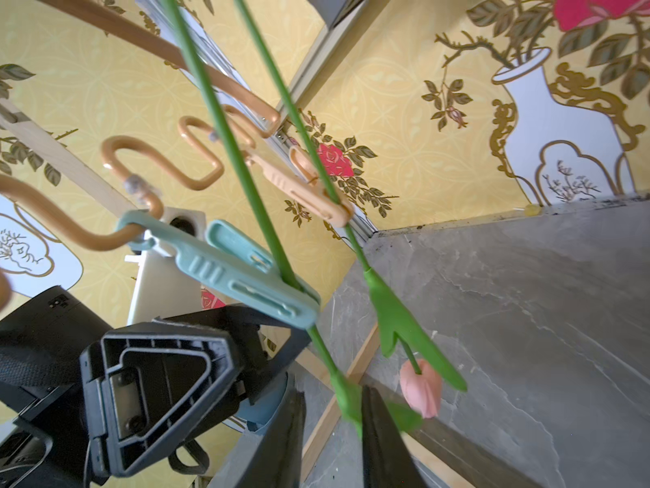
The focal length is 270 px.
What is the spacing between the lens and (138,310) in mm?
155

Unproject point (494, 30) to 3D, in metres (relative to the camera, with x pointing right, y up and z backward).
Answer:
(0.209, 0.246, -0.339)

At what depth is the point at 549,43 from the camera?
1.051 feet

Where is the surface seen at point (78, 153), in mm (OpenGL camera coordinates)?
(-528, 181, -587)

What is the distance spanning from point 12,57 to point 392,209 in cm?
84.7

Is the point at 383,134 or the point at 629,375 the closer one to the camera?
the point at 629,375

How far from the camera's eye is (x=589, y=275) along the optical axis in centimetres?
31.8

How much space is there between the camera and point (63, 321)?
168 millimetres

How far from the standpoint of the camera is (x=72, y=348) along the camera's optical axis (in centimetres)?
16.8

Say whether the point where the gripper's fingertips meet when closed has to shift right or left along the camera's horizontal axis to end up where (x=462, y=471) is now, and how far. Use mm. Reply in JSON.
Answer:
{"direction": "right", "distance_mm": 141}

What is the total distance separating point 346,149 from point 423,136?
0.19 metres

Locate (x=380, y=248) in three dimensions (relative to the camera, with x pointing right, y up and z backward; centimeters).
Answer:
(14.8, -1.1, -72.6)

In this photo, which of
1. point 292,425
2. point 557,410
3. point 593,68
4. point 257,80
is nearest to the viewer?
point 292,425

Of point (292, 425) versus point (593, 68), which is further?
point (593, 68)

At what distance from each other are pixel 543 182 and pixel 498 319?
0.741 feet

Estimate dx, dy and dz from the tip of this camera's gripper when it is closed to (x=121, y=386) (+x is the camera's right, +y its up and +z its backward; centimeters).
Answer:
(-9.4, -0.9, -3.0)

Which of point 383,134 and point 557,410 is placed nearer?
point 557,410

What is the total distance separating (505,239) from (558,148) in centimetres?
13.7

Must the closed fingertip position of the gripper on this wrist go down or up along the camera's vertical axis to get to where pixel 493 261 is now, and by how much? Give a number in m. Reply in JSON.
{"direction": "up", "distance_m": 0.025}

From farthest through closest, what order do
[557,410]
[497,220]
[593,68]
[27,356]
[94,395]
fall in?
[497,220] > [593,68] > [557,410] > [27,356] > [94,395]

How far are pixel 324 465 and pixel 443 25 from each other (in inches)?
23.58

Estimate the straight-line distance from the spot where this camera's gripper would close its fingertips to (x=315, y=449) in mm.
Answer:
412

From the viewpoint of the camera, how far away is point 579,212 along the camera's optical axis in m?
0.38

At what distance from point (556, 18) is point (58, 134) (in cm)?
85.6

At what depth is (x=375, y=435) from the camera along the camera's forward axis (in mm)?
71

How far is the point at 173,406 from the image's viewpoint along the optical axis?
0.401 feet

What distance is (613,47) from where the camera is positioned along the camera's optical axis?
0.29 metres
